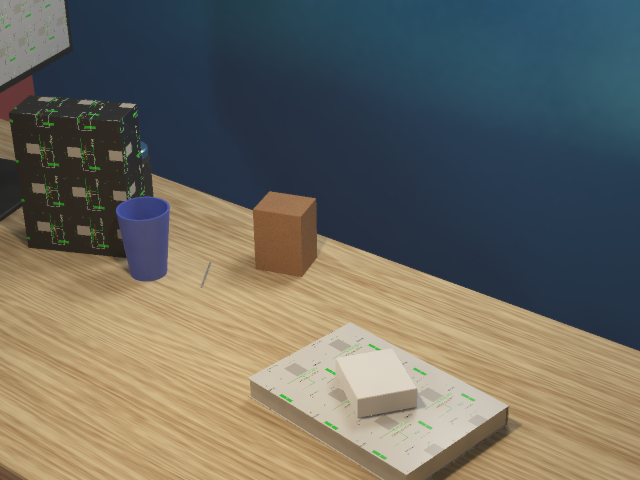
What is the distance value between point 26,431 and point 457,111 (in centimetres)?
89.3

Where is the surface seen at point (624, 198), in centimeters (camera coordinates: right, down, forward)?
(45.0, -6.1, 181.8)

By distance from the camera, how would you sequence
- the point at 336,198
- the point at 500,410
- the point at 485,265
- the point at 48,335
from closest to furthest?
the point at 500,410 < the point at 48,335 < the point at 485,265 < the point at 336,198

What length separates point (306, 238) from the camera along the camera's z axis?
1670 mm

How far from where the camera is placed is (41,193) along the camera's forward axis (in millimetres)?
1715

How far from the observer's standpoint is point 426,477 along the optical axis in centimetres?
129.9

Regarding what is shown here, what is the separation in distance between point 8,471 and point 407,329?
0.522m

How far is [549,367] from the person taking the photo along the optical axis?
58.26 inches

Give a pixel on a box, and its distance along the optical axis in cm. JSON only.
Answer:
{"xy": [376, 382], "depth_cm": 136.7}

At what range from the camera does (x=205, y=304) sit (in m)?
1.621

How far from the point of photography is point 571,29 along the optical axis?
1.766m

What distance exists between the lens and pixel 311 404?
4.515 feet

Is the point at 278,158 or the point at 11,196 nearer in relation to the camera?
the point at 11,196

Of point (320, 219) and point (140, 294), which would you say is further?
point (320, 219)

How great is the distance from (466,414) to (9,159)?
101.3 cm

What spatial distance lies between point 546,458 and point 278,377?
31.7 centimetres

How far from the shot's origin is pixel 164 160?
2.461m

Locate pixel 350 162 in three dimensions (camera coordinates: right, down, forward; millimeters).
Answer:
(53, -135, 2141)
